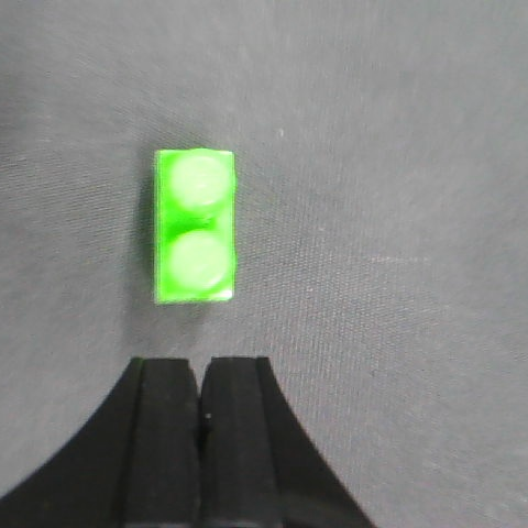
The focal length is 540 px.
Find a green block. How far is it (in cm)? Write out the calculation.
Location: (197, 226)
Endpoints: (195, 149), (195, 301)
Span in the image = 301 - 149 = 152 px
Physical span: about 6.1 cm
Distance = focal length * physical span / span in the image = 540 * 6.1 / 152 = 21.7 cm
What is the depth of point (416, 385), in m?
0.276
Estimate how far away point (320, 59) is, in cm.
27.4
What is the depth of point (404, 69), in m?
0.280
